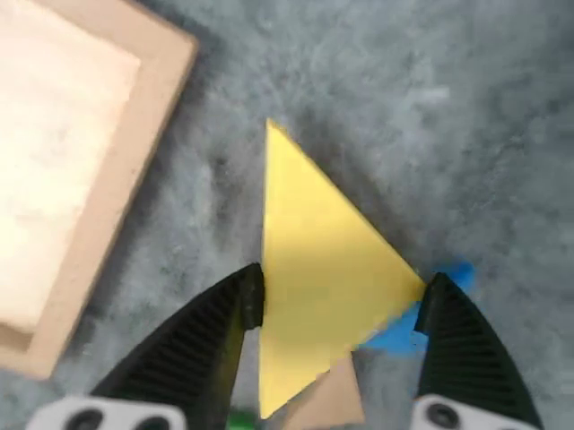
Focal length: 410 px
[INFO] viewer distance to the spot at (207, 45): 0.11 m.
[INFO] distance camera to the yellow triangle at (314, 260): 0.11 m.
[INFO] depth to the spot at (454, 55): 0.11 m.
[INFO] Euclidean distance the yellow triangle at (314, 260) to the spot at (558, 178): 0.08 m.
